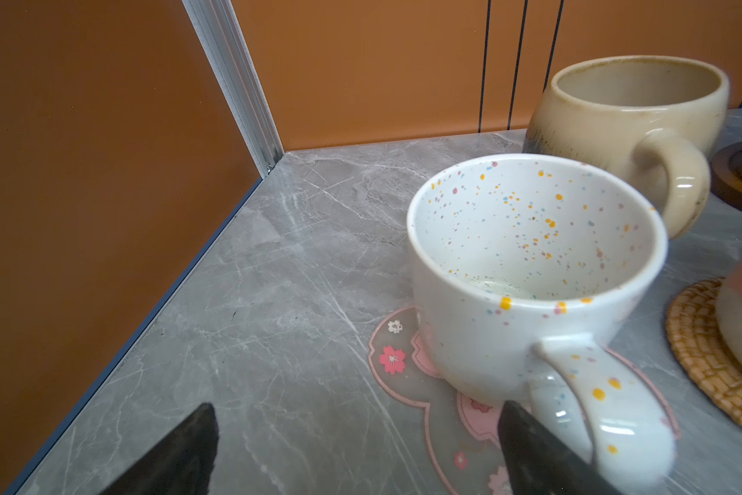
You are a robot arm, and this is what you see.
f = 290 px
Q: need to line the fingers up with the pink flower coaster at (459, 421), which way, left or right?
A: That's right.
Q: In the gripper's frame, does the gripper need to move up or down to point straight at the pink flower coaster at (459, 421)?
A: It's down.
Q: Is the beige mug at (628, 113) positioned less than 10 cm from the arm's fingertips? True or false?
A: false
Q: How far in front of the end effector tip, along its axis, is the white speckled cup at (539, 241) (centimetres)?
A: Roughly 8.5 cm.
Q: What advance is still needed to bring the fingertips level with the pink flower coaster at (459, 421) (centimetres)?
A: 3.9 cm ahead.
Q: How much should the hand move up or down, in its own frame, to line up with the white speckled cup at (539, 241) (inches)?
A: The gripper should go 0.8 in up.
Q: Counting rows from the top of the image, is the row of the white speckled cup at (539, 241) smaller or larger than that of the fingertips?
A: The row number is smaller for the white speckled cup at (539, 241).
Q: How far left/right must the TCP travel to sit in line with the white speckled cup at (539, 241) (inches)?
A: Just about 3.9 in right.
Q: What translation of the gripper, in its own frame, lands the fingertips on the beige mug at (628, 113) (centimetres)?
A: Shift 14.8 cm right, 8.1 cm up and 11.2 cm forward.
